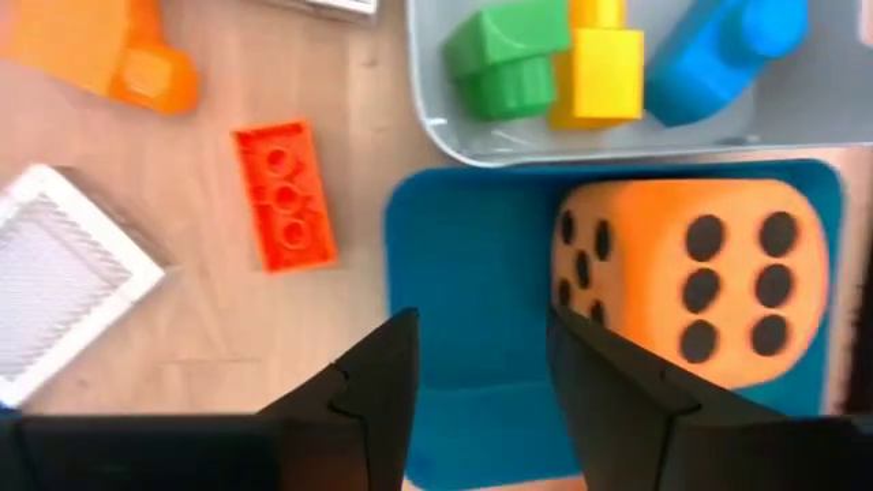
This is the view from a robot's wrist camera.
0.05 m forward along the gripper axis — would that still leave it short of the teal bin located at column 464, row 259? yes
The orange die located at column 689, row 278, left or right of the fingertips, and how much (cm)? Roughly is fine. right by 8 cm
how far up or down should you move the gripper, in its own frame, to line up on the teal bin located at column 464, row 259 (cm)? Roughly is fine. down by 3 cm
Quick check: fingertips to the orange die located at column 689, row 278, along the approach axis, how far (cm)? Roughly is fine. 5 cm
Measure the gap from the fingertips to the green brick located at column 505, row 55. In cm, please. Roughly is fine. 10 cm
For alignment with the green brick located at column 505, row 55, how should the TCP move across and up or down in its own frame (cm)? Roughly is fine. right by 1 cm; up by 6 cm
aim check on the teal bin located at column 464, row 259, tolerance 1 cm no
